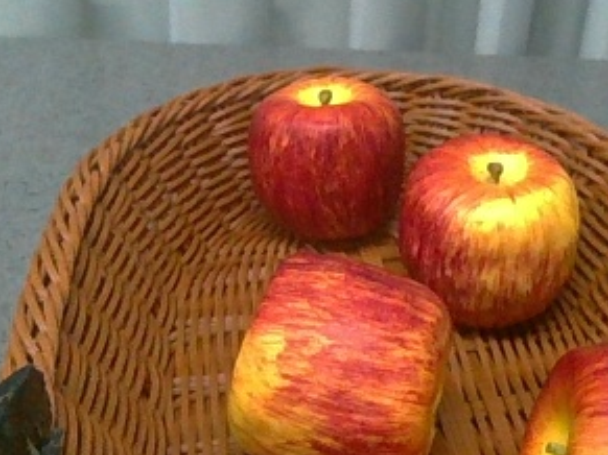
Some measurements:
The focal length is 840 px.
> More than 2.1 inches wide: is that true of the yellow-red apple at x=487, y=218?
yes
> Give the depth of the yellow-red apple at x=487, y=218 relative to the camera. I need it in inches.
11.7 inches
